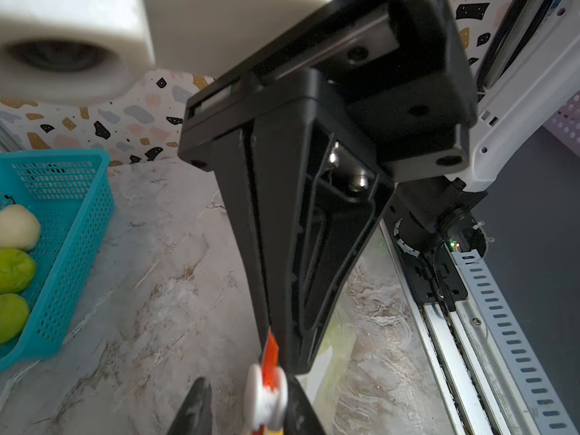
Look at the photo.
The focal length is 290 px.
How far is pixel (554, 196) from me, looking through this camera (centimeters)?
56cm.
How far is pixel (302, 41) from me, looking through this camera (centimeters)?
9cm.
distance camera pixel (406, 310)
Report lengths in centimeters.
44cm.
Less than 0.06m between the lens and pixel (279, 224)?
No.
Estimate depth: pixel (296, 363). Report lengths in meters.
0.10m.
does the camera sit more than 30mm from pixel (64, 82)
Yes.
